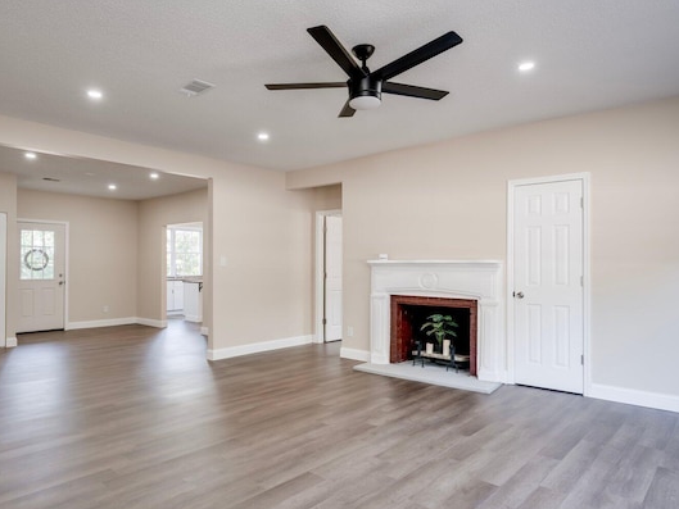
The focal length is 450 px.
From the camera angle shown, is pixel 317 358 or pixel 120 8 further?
pixel 317 358

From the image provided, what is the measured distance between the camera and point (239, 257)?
6.28 meters

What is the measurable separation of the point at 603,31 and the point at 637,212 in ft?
6.33

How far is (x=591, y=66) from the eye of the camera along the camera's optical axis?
334 centimetres

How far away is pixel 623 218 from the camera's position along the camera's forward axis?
4.20 meters

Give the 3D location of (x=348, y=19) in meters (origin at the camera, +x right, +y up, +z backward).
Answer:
(0.05, 1.38, -2.65)

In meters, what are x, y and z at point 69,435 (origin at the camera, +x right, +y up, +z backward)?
(-2.01, -1.35, -3.20)

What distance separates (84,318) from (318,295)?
16.6 ft

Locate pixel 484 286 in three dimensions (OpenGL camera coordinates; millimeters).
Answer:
(1542, -344, -4853)

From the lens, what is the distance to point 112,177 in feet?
22.5

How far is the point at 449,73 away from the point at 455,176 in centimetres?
189

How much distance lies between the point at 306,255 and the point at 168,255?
506 centimetres

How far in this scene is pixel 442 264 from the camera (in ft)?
16.8

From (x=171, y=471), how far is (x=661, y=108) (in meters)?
4.84

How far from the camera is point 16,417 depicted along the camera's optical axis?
139 inches

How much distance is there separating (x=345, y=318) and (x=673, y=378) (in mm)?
3549

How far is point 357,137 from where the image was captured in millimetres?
5118

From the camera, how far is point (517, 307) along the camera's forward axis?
474 cm

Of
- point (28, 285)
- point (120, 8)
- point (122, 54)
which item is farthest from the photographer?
point (28, 285)

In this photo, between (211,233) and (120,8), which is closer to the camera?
(120,8)

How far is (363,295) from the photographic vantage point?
602 centimetres

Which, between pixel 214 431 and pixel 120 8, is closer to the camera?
pixel 120 8

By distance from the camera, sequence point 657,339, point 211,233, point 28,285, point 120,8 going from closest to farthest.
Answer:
point 120,8, point 657,339, point 211,233, point 28,285
